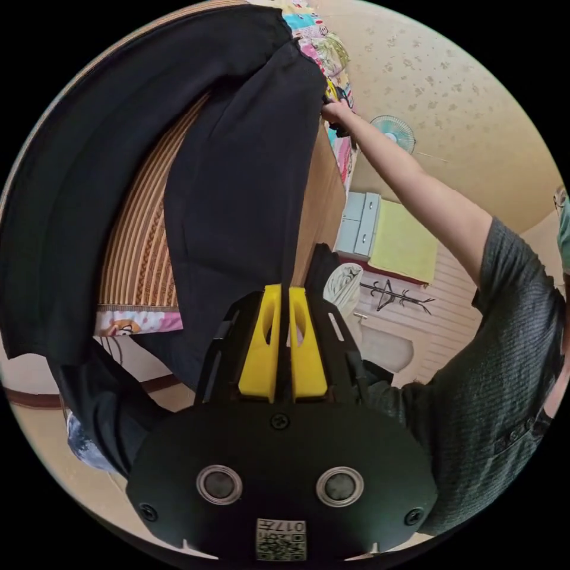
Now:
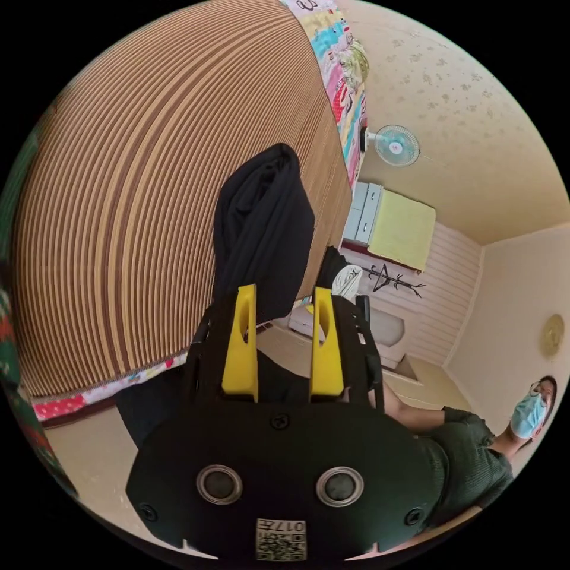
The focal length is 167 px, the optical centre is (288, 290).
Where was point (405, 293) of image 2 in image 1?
[412, 310]
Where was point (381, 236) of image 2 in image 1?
[382, 248]
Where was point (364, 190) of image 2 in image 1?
[361, 200]
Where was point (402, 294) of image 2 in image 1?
[409, 312]
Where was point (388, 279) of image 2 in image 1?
[393, 296]
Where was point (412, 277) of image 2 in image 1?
[419, 292]
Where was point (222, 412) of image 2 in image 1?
on the gripper
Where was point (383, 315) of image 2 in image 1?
[389, 337]
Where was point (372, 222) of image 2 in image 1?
[372, 233]
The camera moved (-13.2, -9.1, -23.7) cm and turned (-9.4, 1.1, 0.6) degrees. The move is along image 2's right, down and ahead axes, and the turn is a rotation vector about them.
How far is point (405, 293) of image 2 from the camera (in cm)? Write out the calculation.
Same point in image 1: (412, 310)
Lens distortion: too large to triangulate
Depth ≈ 207.4 cm
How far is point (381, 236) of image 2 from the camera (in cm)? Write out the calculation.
Same point in image 1: (382, 248)
Lens distortion: too large to triangulate
Depth ≈ 186.1 cm
